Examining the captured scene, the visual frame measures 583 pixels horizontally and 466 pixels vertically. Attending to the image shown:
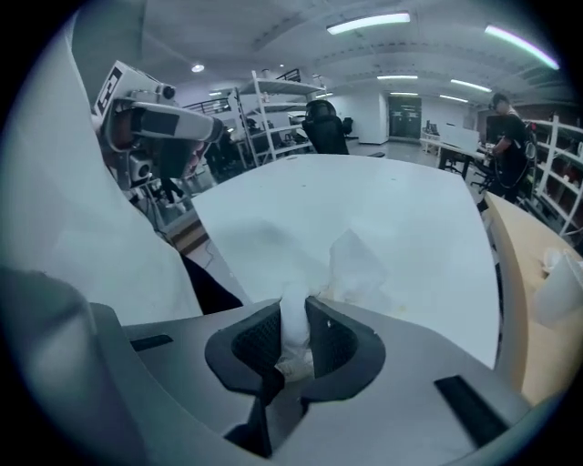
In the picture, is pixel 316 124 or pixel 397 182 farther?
pixel 316 124

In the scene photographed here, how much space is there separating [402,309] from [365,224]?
120mm

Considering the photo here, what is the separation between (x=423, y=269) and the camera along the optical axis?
0.364ft

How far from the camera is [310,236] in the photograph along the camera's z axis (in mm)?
188

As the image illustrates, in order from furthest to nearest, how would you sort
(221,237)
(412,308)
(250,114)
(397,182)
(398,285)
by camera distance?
1. (250,114)
2. (397,182)
3. (221,237)
4. (398,285)
5. (412,308)

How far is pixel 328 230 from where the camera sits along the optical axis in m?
0.188

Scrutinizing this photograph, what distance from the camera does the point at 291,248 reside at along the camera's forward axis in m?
0.176

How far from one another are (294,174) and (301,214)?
0.250m

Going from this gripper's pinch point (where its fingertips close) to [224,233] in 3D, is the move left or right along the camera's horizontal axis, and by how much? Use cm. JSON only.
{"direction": "left", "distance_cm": 12.8}

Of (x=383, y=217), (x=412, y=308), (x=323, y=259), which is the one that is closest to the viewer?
(x=412, y=308)

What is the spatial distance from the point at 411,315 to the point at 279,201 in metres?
0.279

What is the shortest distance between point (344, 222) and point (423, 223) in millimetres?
118

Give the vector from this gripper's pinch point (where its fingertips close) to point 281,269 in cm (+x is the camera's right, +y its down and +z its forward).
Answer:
(-1.2, -1.0, 4.8)

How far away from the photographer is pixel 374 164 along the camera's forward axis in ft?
1.291

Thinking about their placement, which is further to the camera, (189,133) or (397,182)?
(397,182)

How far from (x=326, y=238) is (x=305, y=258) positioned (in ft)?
0.133

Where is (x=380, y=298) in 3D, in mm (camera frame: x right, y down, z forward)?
(79, 64, 114)

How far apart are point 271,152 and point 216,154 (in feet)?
6.067

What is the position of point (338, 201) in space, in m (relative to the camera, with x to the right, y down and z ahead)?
(0.074, -0.056, 0.243)

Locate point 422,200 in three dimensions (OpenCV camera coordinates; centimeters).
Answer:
(22.9, -5.8, 20.1)

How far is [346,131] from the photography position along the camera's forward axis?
16.534 feet

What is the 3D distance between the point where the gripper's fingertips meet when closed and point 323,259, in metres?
0.063

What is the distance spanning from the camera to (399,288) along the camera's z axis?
105mm

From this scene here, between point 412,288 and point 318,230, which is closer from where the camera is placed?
point 412,288

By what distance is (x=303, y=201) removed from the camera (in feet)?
0.875

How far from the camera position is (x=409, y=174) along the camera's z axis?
0.299 m
